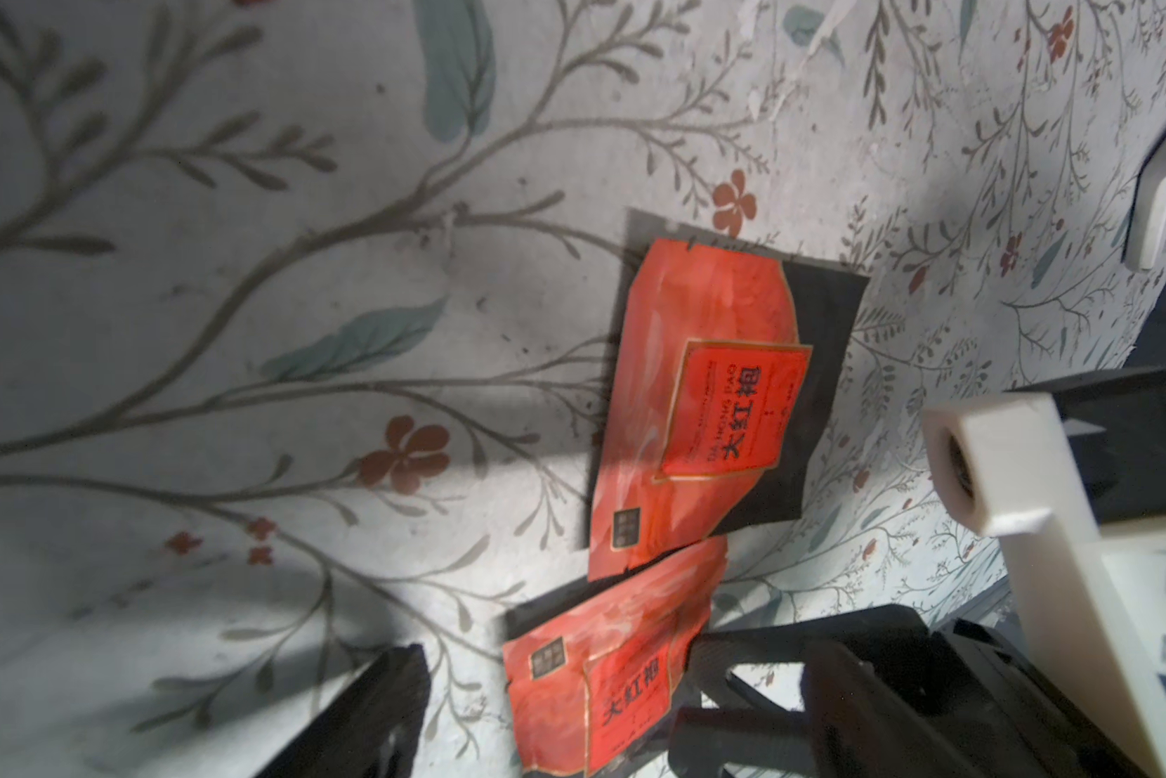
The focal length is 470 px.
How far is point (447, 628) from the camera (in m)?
0.107
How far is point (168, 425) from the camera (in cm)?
6.7
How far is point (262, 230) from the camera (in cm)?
6.5
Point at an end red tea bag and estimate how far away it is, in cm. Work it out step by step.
Location: (738, 324)
Opposite edges: (702, 537), (753, 254)
Apparent size = sqrt((753 - 702)^2 + (537 - 254)^2) = 288 px
Real size: about 7.7 cm
Depth = focal length * real size / apparent size = 470 * 7.7 / 288 = 12.6 cm
